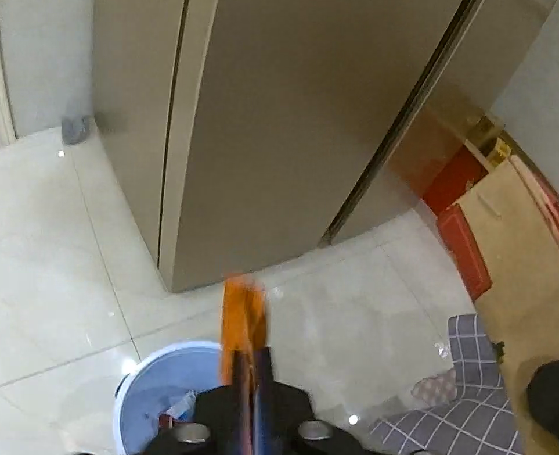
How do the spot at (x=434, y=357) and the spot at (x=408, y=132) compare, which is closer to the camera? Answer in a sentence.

In this photo, of the spot at (x=434, y=357) and the spot at (x=408, y=132), the one closer to the camera is the spot at (x=408, y=132).

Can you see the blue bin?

Yes.

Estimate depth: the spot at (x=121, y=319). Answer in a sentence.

The z-distance from the camera to the spot at (x=121, y=319) is 71.3 centimetres.

